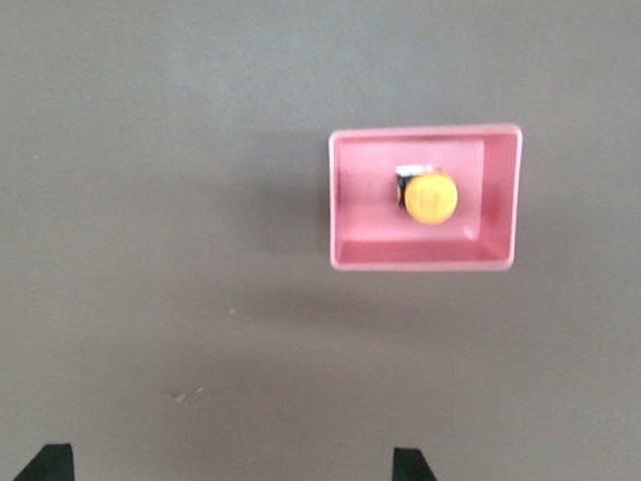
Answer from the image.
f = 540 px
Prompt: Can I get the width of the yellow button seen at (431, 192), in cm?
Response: 4

